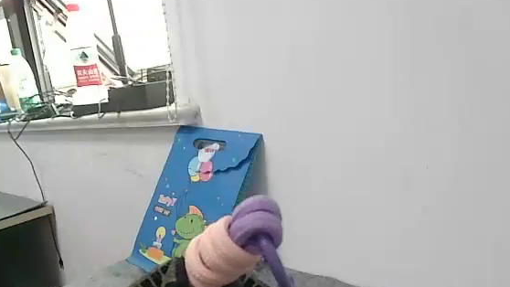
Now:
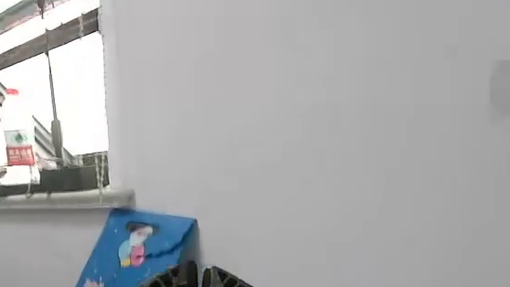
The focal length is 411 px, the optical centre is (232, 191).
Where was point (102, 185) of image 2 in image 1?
[169, 102]
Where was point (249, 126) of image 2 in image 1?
[319, 32]
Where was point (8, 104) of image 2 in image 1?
[71, 22]
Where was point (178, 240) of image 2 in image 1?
[245, 156]
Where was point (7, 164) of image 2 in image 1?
[77, 84]
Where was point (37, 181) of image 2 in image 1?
[105, 100]
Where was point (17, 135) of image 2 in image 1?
[82, 54]
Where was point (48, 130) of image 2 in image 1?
[110, 47]
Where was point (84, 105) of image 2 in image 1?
[143, 18]
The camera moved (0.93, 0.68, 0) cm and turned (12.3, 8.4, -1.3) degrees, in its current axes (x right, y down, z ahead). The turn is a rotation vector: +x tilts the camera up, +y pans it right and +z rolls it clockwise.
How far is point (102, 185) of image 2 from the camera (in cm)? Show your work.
Match in image 1: (169, 102)
Lens distortion: small
Corrected for the turn = (169, 102) rotated by (-12.3, -8.4, 1.3) degrees = (109, 188)
Shift in x = 109 - 102 = 7 px, too small to triangulate
Estimated depth ≈ 75.2 cm
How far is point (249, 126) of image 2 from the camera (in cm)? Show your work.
Match in image 1: (319, 32)
Lens distortion: small
Corrected for the turn = (319, 32) rotated by (-12.3, -8.4, 1.3) degrees = (257, 130)
Shift in x = 257 - 249 = 8 px, too small to triangulate
Estimated depth ≈ 57.4 cm
